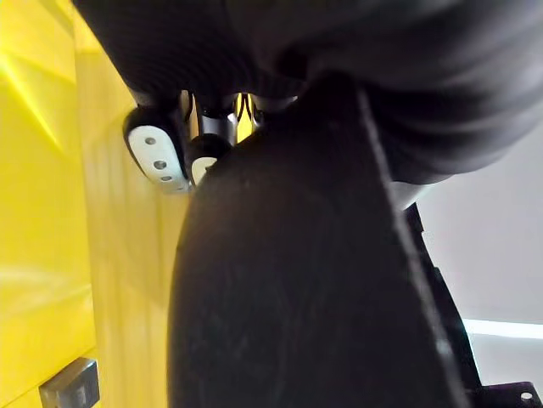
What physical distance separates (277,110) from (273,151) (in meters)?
0.021

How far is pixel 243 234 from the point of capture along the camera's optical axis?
0.065 metres

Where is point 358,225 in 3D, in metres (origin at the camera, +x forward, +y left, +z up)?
(0.052, -0.018, -0.003)

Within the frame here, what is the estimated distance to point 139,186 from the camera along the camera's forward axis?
0.154 m

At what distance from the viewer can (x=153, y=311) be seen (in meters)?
0.162

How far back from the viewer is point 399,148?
63 millimetres

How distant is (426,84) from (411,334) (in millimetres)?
46

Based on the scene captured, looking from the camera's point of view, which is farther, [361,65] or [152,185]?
[152,185]

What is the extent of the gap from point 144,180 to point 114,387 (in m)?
0.140

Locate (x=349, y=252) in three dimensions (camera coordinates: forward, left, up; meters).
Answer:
(0.052, -0.016, -0.008)

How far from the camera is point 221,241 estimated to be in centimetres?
6.9

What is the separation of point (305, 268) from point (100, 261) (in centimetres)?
15.8

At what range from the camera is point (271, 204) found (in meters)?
0.062

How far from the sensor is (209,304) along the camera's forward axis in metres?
0.067

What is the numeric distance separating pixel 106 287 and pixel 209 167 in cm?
12.4

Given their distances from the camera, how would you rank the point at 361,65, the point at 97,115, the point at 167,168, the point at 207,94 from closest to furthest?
the point at 361,65 → the point at 207,94 → the point at 167,168 → the point at 97,115

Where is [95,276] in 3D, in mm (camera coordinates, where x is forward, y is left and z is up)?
(164, 112, -40)

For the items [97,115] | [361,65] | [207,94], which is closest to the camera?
[361,65]

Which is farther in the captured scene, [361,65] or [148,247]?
[148,247]

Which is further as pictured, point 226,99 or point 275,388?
point 226,99

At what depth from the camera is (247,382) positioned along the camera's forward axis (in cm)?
5.8

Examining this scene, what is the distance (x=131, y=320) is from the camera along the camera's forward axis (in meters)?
0.165

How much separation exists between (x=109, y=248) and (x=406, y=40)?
178 millimetres
